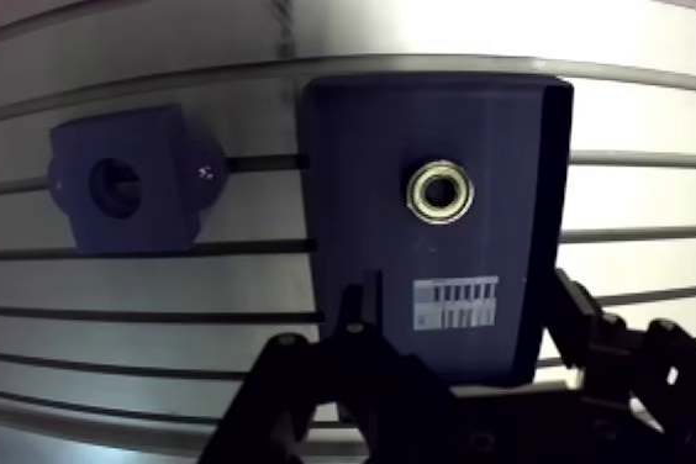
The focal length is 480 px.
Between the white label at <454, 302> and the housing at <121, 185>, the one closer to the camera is the housing.
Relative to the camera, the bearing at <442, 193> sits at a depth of 24.7 cm.
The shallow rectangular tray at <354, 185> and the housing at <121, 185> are 13.3 cm apart.
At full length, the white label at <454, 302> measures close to 5.1 cm.
